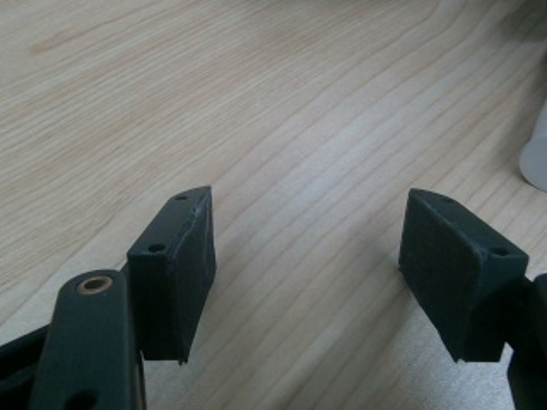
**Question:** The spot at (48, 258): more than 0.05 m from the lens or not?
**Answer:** Yep

